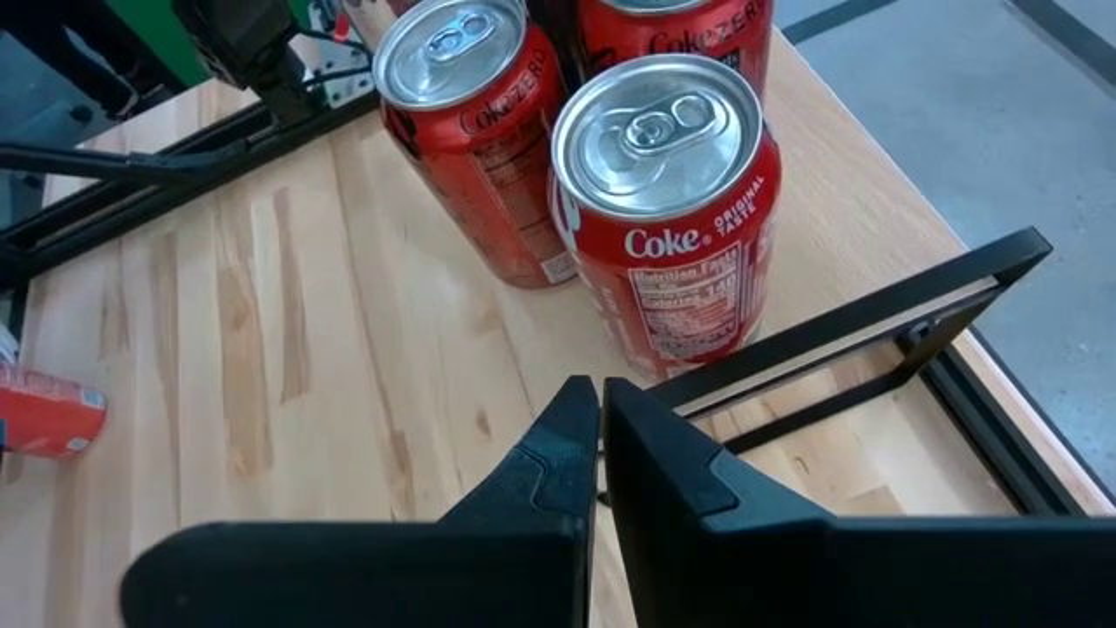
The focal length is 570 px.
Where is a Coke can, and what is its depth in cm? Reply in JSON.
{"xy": [666, 210], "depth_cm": 13.8}
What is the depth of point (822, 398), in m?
0.36
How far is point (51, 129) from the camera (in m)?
2.26
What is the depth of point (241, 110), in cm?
61.4
